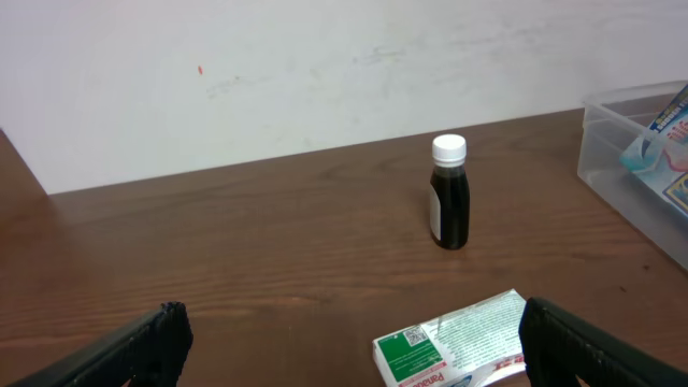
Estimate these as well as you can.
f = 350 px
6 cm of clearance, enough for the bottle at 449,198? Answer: yes
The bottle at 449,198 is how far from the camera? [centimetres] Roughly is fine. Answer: 33 cm
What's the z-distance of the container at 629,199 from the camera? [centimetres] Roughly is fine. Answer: 35 cm
